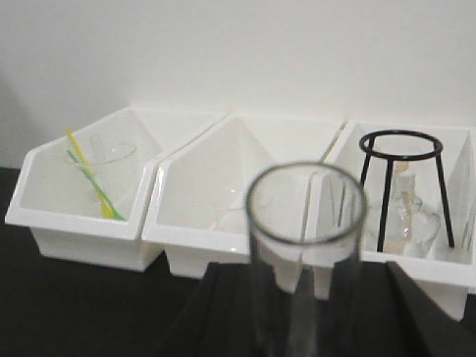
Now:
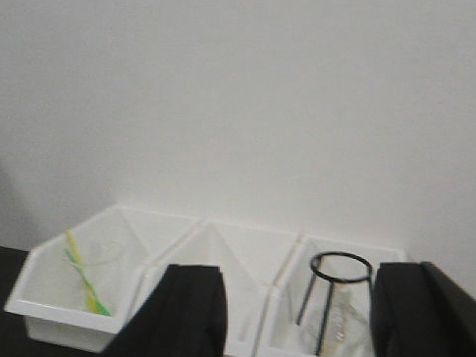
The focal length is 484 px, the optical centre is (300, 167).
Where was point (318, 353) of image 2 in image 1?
[380, 250]
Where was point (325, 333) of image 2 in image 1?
[386, 227]
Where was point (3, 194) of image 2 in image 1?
[6, 107]
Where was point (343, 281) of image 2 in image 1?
[405, 160]
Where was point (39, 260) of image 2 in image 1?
[38, 163]
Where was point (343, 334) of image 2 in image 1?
[409, 230]
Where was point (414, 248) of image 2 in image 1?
out of view
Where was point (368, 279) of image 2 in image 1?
[436, 155]
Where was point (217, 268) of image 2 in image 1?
on the gripper
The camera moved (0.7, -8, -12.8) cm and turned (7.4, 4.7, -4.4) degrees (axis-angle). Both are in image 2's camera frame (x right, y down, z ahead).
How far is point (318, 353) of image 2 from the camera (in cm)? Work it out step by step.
In image 1: (380, 250)
Lens distortion: small
With the camera's turn undone = (380, 250) rotated by (-7.4, -4.7, 4.4) degrees = (332, 320)
Disparity in y = 320 - 353 = -33 px
Pixels from centre = 320 - 167 = 153 px
Depth = (focal length * move down - pixels from centre * move ahead) / disparity = (484 * (-8) - 153 * (-12.8)) / (-33) = (-3872 - (-1958.4)) / (-33) = -1913.6 / (-33) = 58.0 cm
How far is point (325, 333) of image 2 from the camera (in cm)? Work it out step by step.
In image 1: (386, 227)
Lens distortion: small
With the camera's turn undone = (386, 227) rotated by (-7.4, -4.7, 4.4) degrees = (340, 296)
Disparity in y = 296 - 333 = -37 px
Pixels from centre = 296 - 167 = 129 px
Depth = (focal length * move down - pixels from centre * move ahead) / disparity = (484 * (-8) - 129 * (-12.8)) / (-37) = (-3872 - (-1651.2)) / (-37) = -2220.8 / (-37) = 60.0 cm
